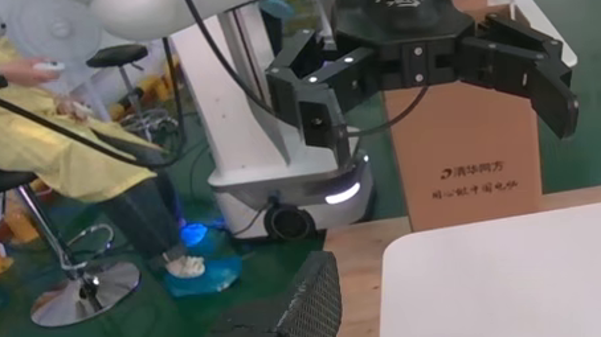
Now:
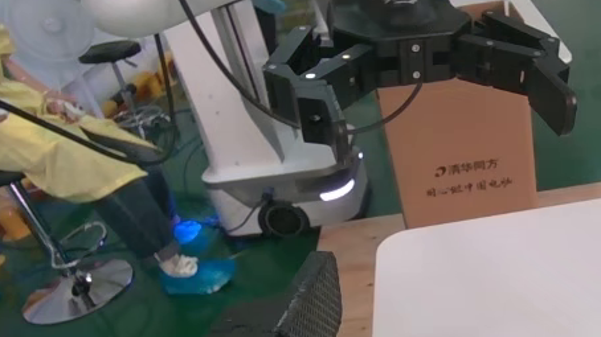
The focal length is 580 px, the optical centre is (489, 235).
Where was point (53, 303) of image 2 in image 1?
[61, 305]
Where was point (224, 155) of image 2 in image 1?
[230, 158]
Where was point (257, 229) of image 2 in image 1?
[263, 232]
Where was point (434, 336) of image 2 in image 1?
out of view
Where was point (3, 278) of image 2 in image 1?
[11, 280]
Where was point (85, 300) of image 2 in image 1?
[92, 303]
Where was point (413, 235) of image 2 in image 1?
[419, 238]
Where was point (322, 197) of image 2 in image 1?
[327, 200]
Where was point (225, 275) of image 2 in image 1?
[232, 273]
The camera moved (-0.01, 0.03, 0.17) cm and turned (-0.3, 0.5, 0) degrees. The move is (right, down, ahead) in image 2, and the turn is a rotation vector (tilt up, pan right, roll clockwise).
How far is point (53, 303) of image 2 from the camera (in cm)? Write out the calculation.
In image 1: (61, 305)
Lens distortion: too large to triangulate
Depth ≈ 209.0 cm
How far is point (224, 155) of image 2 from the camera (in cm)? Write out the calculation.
In image 1: (230, 158)
Lens distortion: small
Corrected for the turn = (230, 158) rotated by (0.3, -0.5, 0) degrees = (224, 155)
Shift in x = 224 − 224 = 0 px, too small to triangulate
Depth ≈ 206.4 cm
